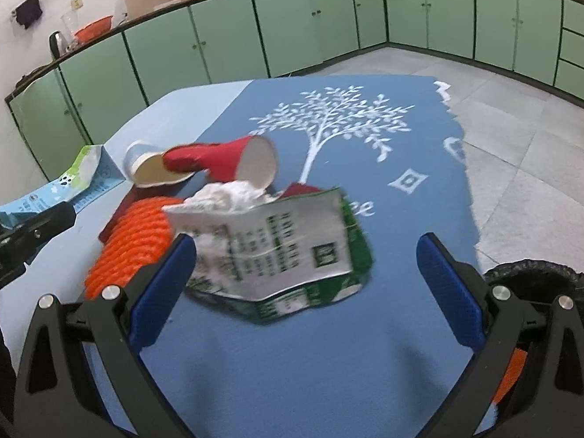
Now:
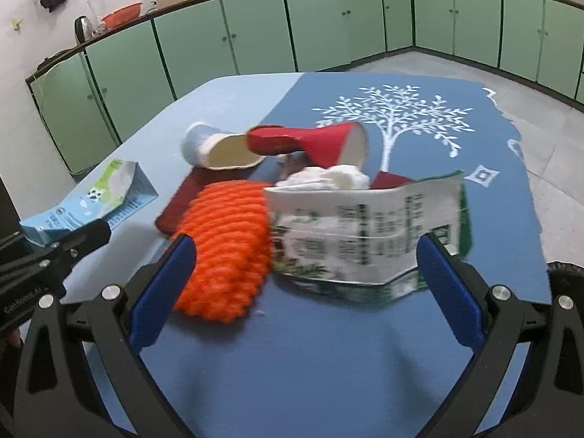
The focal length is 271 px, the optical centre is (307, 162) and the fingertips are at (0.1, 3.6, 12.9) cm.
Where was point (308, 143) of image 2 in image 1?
[209, 161]
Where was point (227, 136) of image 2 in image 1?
[151, 156]
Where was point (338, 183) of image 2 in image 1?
[224, 200]
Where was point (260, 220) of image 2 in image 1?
[166, 235]
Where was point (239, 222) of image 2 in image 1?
[148, 237]
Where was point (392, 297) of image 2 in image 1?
[278, 312]
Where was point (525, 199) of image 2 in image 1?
[456, 203]
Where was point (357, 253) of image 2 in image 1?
[230, 270]
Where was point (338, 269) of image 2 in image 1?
[221, 283]
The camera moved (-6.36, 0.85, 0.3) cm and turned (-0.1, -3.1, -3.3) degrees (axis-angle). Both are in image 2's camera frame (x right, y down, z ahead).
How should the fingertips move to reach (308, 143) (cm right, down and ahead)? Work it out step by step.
Match in image 1: (209, 161)
Lens distortion: small
With the camera's turn undone = (209, 161) rotated by (0.1, 3.1, 3.3) degrees = (225, 155)
Disparity in x = 225 - 308 = -83 px
Pixels from centre = 225 - 307 = -82 px
Depth = (focal length * move right - pixels from centre * move ahead) / disparity = (271 * (-6.36) - (-82) * 0.3) / (-83) = (-1723.56 - (-24.6)) / (-83) = -1698.96 / (-83) = 20.5 cm
Right of the camera = (x - centre x) * depth / focal length = (308 - 307) * 20.5 / 271 = 0.1 cm
Down from the camera = (y - centre y) * depth / focal length = (143 - 162) * 20.5 / 271 = -1.4 cm
Offset = (right, down, depth) - fingertips = (0.1, -1.4, 20.5) - (0.1, 3.6, 12.9) = (0.0, -5.0, 7.6) cm
Would closing now pinch that exact spot? no
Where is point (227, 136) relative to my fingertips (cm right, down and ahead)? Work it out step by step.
Match in image 1: (151, 156)
Lens distortion: too large to triangulate
Depth by eye ≈ 23.2 cm
Right of the camera ≈ -7.1 cm
Down from the camera ≈ -2.3 cm
Offset = (right, down, depth) - fingertips = (-7.1, -2.3, 23.2) - (0.1, 3.6, 12.9) = (-7.2, -5.9, 10.3) cm
Would closing now pinch that exact spot? no
